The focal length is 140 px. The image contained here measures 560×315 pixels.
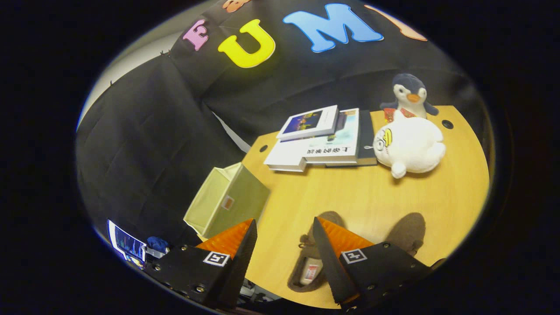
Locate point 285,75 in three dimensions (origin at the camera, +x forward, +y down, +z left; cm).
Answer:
(55.8, -47.8, -0.2)

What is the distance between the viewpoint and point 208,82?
29.11 inches

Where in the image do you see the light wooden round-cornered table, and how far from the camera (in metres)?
(372, 201), 0.283 metres

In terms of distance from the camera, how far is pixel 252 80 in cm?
64.2

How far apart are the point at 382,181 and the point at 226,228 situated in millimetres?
424

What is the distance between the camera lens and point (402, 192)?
246 millimetres

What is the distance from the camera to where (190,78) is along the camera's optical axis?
743 millimetres

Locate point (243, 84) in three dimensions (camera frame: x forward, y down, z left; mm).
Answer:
(681, -515, 235)

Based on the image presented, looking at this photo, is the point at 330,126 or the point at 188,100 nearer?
the point at 330,126

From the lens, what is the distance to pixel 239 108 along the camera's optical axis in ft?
2.774

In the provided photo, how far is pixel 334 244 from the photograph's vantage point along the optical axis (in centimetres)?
8.6

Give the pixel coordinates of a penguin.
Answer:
[409, 94]

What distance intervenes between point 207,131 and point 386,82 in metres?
1.205

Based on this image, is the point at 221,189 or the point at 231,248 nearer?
the point at 231,248

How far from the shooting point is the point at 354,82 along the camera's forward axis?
0.458 metres

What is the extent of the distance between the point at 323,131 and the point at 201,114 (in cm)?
100.9

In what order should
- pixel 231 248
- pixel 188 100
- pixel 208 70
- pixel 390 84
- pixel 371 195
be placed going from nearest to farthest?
1. pixel 231 248
2. pixel 371 195
3. pixel 390 84
4. pixel 208 70
5. pixel 188 100

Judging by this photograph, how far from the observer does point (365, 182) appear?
0.327 metres

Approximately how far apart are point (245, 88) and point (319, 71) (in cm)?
43.4
